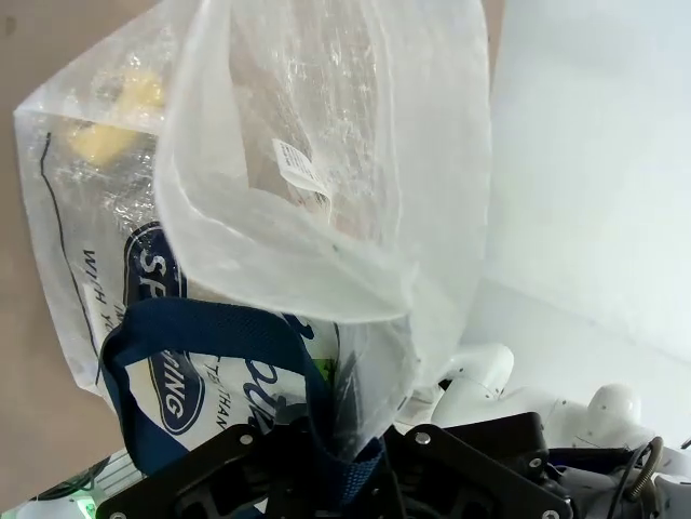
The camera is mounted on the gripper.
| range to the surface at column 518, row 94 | 91.3 cm |
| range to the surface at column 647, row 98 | 68.8 cm |
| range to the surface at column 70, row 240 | 24.2 cm |
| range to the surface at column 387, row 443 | 9.9 cm |
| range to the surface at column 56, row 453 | 27.3 cm |
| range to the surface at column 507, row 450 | 13.4 cm |
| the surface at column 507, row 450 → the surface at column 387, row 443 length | 6.9 cm |
